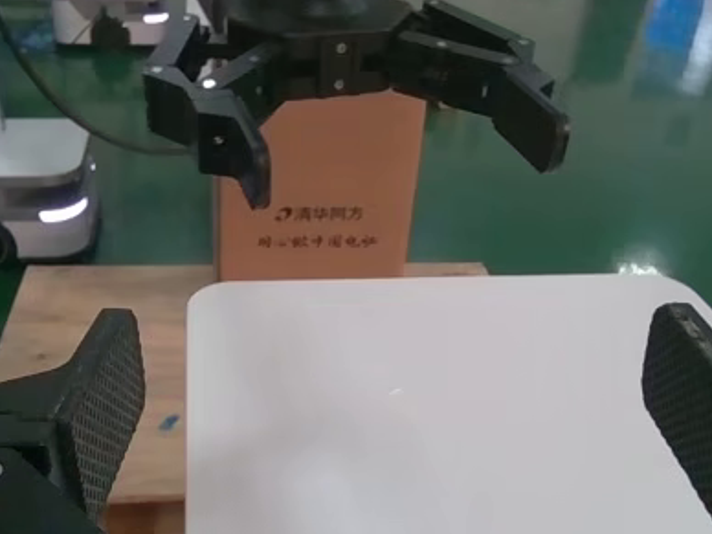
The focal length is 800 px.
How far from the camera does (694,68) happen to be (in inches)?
148.70

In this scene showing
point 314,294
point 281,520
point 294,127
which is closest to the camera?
point 281,520

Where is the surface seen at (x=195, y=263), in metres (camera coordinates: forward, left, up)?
(2.210, 0.445, 0.009)

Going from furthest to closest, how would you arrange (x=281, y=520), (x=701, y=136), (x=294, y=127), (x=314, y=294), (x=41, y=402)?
(x=701, y=136) > (x=294, y=127) > (x=314, y=294) > (x=281, y=520) > (x=41, y=402)

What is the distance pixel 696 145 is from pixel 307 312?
265.0 cm

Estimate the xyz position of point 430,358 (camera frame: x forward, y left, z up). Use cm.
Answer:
(78.1, -7.2, -9.0)

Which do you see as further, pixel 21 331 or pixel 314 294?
pixel 21 331

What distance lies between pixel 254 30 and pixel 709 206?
2641 mm

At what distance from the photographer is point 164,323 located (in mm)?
1717

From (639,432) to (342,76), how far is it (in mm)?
515

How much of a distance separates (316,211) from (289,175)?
4.00 inches

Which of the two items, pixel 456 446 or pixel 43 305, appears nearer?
pixel 456 446

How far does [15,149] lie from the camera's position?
2165 mm

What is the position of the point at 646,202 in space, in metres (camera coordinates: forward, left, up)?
(2.664, -0.962, 0.212)

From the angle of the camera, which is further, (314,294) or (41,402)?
(314,294)

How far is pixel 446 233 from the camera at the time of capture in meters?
2.486

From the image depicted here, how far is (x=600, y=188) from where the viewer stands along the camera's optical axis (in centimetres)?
274.5

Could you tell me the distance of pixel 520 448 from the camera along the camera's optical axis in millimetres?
681

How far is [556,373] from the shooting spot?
0.773 meters

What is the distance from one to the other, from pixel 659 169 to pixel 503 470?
2472 mm

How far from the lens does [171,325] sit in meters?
1.717

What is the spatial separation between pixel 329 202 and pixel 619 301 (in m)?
0.838

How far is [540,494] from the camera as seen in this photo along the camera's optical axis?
0.638 m
